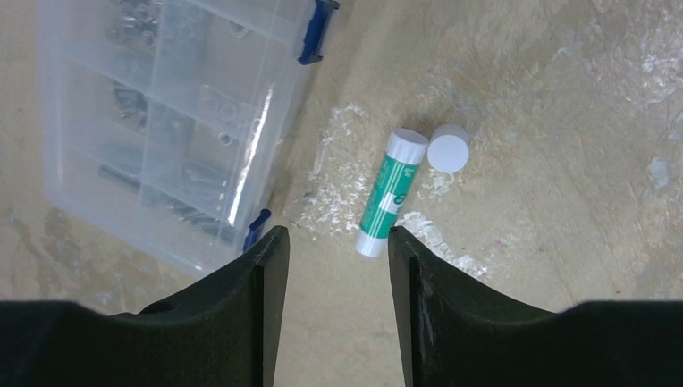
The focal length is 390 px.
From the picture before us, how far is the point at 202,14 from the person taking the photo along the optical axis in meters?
0.175

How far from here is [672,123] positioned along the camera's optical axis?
173mm

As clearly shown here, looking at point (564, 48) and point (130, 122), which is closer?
point (564, 48)

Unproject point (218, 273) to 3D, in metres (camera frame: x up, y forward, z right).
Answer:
(-0.022, 0.106, -0.034)

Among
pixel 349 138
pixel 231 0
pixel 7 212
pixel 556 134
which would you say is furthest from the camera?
pixel 7 212

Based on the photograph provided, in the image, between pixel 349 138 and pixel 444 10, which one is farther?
pixel 349 138

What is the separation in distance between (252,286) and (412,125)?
0.137 metres

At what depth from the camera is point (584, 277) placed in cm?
21.4

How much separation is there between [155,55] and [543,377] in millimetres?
204

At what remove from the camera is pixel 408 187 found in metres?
0.204

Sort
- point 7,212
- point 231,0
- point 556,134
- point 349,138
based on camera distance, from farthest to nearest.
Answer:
point 7,212 > point 349,138 > point 556,134 > point 231,0

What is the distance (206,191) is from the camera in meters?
0.212

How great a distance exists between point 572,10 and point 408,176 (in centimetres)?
10.2

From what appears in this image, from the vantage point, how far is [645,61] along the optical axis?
6.56 inches

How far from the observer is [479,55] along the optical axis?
184 millimetres

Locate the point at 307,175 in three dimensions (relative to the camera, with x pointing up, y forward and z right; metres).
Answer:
(0.011, 0.235, -0.020)

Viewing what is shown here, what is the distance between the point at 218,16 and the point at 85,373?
0.173 meters

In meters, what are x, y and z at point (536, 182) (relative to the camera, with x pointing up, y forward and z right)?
(0.006, 0.200, 0.101)

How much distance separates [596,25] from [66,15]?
25.0 cm

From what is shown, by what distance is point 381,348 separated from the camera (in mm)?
276

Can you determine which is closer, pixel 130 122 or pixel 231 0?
pixel 231 0

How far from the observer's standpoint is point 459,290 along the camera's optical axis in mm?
93

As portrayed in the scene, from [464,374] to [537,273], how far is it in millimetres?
187
